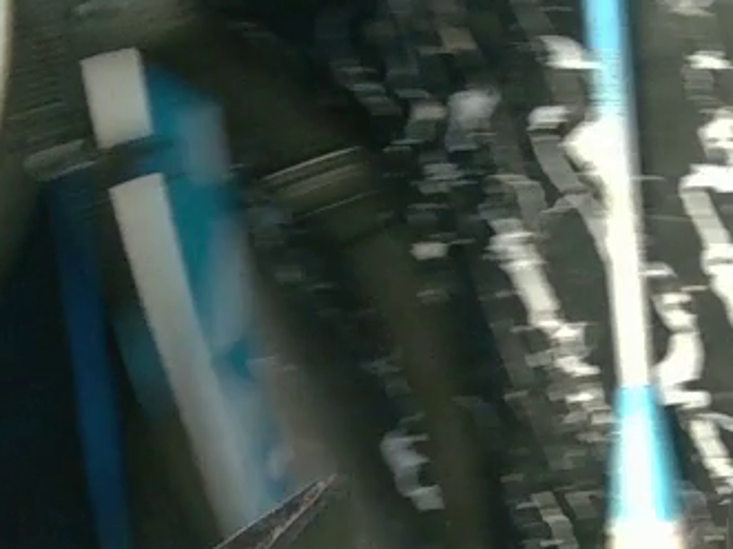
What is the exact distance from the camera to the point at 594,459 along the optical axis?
32.6 centimetres

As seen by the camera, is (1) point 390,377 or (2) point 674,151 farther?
(1) point 390,377

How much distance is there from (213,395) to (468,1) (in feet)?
0.504

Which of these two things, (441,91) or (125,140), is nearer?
(125,140)

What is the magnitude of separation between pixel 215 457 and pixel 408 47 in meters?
0.160

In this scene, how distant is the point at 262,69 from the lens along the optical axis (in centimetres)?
37.5

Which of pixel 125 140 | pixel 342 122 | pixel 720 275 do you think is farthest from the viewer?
pixel 342 122

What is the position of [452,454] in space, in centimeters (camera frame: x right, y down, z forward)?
(3.4, 7.0, 37.1)

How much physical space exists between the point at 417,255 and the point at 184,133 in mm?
146

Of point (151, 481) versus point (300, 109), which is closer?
point (151, 481)

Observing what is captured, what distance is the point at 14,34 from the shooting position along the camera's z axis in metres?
0.198

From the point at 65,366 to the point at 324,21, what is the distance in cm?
16.6

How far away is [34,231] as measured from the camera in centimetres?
22.0

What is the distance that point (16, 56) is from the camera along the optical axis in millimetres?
200

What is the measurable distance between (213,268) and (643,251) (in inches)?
5.19

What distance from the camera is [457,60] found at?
1.047ft

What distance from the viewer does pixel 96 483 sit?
255mm

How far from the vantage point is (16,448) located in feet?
0.801

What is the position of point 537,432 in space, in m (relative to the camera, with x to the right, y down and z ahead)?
(0.062, 0.057, 0.339)

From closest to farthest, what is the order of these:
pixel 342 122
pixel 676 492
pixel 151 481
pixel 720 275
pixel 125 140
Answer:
pixel 125 140
pixel 151 481
pixel 720 275
pixel 676 492
pixel 342 122

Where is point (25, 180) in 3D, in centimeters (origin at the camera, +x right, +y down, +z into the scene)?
(-6.7, -1.8, 21.2)

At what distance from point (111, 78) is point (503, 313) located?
0.170 m

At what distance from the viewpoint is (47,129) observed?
0.681 ft
